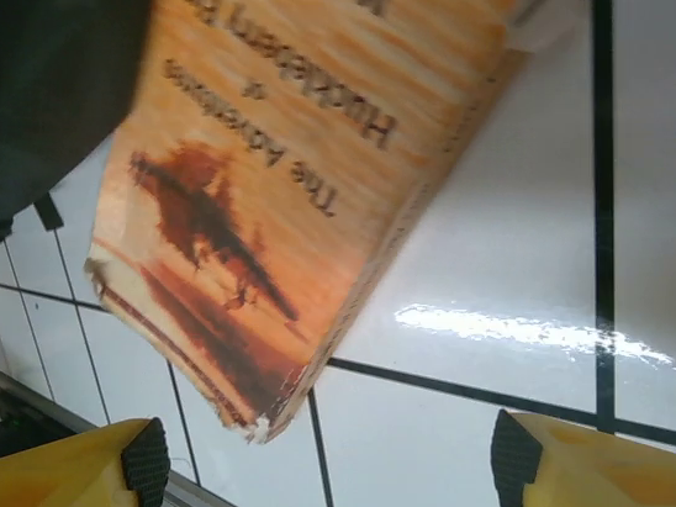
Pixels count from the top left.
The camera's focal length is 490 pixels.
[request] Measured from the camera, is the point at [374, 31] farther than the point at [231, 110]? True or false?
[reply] False.
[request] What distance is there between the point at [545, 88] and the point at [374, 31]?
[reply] Approximately 1.5 in.
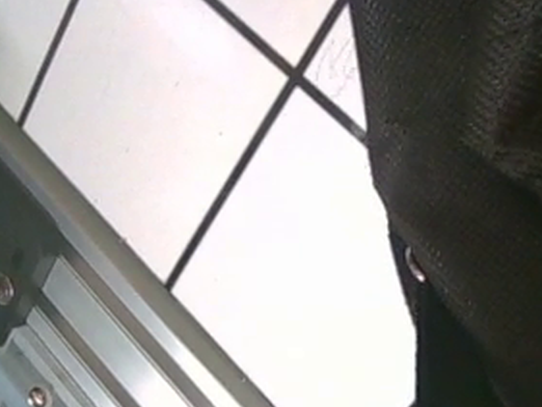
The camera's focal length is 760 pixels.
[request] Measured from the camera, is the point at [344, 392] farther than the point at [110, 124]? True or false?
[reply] False.
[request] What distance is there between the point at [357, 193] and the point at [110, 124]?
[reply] Approximately 4.4 in.
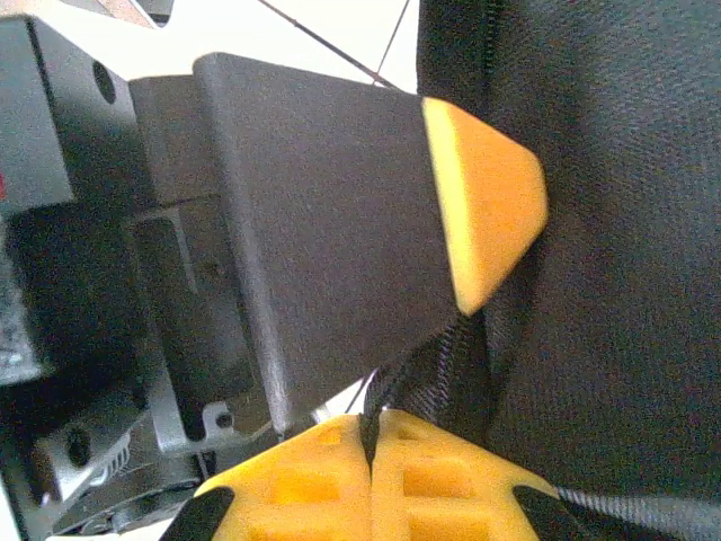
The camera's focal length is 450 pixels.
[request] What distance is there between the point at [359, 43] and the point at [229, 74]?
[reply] Approximately 9.2 in.
